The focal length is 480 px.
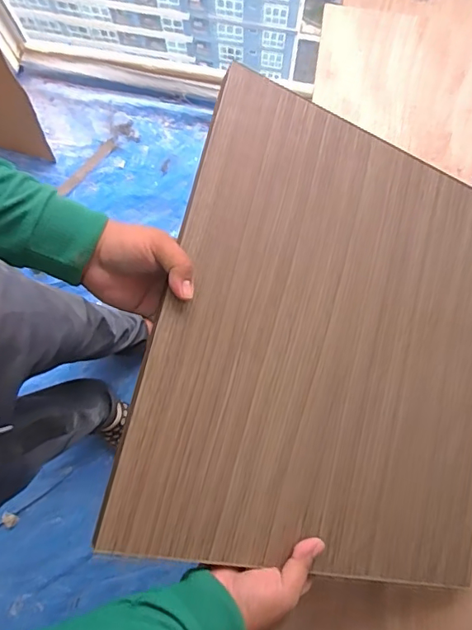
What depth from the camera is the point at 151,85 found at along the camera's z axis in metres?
1.355

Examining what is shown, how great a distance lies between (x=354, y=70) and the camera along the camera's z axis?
2.255ft

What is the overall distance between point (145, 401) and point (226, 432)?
7.9 centimetres

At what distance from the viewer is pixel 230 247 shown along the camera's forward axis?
18.51 inches

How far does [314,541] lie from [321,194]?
35.4 centimetres

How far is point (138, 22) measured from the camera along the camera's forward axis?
1.232 m

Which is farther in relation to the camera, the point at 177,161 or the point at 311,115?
the point at 177,161

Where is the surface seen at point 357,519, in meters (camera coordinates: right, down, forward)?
(0.128, 0.215, 0.505)

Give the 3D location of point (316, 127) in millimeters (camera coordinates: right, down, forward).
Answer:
(87, -204, 516)

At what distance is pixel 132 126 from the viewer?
53.33 inches

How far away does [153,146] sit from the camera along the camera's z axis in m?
1.347

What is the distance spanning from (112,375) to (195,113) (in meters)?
0.758

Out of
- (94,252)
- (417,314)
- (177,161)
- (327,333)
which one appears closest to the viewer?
(94,252)

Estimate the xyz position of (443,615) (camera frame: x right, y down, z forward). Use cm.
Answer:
(25.0, 36.1, 57.5)

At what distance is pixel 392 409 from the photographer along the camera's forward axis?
0.542 metres

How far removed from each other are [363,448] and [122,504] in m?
0.259

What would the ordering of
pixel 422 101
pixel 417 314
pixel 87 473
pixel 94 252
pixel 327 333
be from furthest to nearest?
pixel 87 473 > pixel 422 101 > pixel 417 314 > pixel 327 333 > pixel 94 252

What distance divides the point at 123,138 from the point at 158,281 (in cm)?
103.0

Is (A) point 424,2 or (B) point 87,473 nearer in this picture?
(A) point 424,2

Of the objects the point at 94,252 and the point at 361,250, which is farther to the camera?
the point at 361,250

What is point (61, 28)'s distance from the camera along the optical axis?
1316 millimetres

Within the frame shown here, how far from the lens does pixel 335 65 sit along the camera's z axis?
68.9 cm

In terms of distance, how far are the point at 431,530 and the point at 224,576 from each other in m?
0.249
